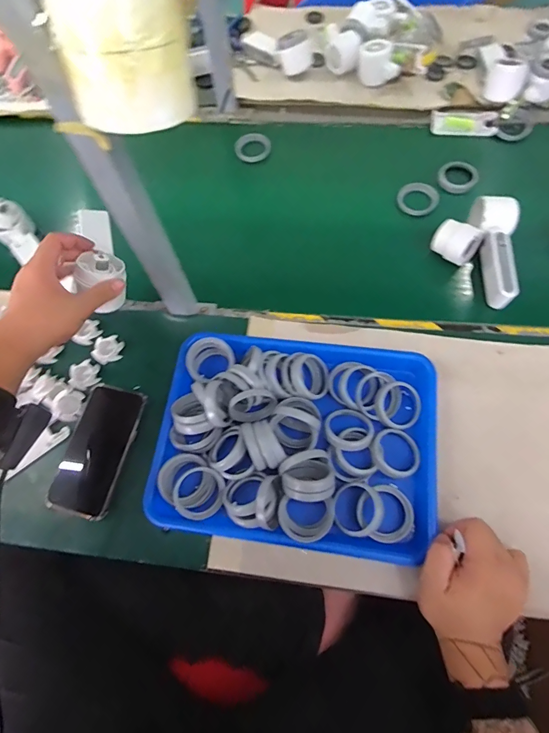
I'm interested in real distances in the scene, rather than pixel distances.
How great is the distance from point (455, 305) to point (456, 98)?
416mm

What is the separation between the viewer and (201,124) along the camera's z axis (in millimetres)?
761

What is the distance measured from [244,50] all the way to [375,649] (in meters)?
1.090

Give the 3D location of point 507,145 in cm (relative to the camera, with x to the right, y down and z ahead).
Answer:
(41.8, -39.6, 71.7)

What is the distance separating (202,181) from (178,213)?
0.246 feet

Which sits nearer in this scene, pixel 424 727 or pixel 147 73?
pixel 147 73

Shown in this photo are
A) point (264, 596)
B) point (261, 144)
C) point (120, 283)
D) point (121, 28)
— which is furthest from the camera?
point (261, 144)

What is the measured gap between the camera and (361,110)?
76.2 centimetres

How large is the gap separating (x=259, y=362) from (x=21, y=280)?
28.2cm

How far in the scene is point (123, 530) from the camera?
51.1 centimetres

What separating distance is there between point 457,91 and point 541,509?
74.6 cm

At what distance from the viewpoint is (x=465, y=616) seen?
1.302 ft

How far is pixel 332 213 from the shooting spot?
2.409 ft

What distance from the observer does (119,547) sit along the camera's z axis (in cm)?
50.0

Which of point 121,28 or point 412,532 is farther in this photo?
point 412,532

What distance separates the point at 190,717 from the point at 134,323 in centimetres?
55.3

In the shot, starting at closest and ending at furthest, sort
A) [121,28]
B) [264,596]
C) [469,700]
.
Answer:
[121,28] → [469,700] → [264,596]

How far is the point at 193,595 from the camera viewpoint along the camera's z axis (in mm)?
588

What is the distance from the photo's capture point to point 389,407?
51.6 cm

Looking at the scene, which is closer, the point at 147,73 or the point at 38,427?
the point at 147,73

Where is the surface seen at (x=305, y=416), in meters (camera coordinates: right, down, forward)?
(0.038, 0.061, 0.485)

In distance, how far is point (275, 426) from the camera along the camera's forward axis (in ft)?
1.638

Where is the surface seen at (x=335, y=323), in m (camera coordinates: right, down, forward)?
(0.090, -0.063, 0.583)
